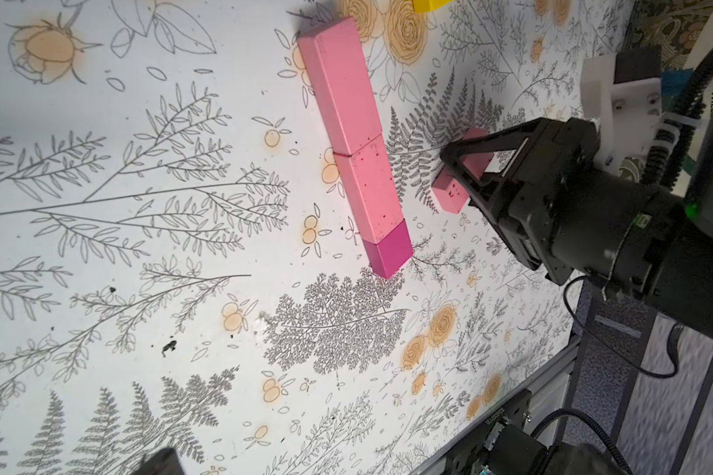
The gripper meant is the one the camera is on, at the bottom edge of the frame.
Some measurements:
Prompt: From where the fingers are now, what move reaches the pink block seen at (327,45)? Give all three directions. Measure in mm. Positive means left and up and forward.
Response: (21, 80, 149)

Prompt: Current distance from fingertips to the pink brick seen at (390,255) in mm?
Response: 177

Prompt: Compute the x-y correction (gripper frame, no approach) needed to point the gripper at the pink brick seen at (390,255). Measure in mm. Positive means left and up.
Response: (-14, -41)

